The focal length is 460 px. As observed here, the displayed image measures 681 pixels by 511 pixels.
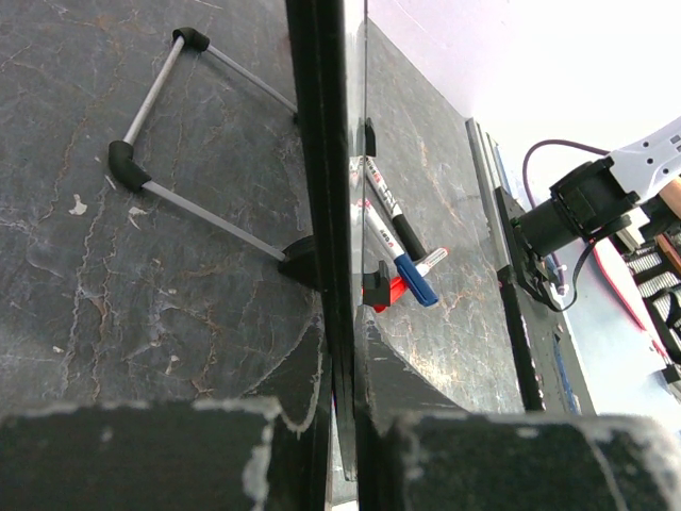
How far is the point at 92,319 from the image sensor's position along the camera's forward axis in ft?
0.580

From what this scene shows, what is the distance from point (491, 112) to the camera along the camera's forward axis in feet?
2.669

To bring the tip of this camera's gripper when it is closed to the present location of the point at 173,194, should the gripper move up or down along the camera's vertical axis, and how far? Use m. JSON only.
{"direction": "up", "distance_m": 0.050}

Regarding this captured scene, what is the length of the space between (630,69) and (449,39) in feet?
1.013

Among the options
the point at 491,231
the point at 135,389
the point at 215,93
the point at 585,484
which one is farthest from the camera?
the point at 491,231

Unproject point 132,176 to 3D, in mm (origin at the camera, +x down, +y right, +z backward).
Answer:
(-37, -98, -220)

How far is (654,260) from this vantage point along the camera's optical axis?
10.811 ft

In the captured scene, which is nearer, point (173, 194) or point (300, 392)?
point (300, 392)

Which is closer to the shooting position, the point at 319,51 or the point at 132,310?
the point at 319,51

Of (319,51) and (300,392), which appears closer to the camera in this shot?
(319,51)

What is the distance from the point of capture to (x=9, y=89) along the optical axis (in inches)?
7.98

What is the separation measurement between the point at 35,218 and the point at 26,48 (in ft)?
0.320

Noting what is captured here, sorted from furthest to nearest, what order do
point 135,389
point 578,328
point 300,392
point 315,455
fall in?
point 578,328 → point 135,389 → point 300,392 → point 315,455

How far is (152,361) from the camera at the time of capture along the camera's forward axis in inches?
7.27

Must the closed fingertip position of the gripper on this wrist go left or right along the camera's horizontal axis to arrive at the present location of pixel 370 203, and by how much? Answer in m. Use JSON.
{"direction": "right", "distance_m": 0.023}

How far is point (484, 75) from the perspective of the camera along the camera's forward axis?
765 millimetres

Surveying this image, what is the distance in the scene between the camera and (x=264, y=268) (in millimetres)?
255

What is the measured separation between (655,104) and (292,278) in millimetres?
830

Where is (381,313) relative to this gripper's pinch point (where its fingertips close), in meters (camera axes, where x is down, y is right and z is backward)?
(0.020, 0.026, -0.160)

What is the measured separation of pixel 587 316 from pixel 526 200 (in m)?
0.216

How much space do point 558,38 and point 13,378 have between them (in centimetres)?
82.0

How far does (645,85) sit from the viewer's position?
764 millimetres

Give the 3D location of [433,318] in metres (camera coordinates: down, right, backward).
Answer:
(0.049, 0.072, -0.356)

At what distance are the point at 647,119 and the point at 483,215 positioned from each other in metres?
0.484

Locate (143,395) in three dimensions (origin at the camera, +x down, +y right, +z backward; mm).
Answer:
(53, -75, -175)

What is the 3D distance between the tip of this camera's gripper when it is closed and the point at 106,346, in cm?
9.5

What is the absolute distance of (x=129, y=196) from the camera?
0.218 m
